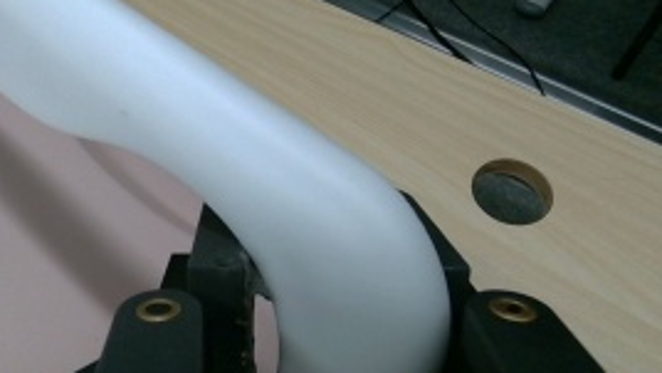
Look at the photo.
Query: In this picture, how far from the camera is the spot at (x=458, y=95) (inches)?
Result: 16.0 inches.
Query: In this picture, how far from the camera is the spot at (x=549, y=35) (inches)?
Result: 51.5 inches.
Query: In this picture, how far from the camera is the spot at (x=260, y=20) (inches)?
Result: 17.5 inches.
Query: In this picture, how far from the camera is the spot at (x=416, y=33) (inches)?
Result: 51.7 inches.
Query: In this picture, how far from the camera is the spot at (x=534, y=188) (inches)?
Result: 14.9 inches.
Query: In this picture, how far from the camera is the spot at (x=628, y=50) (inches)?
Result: 46.8 inches.
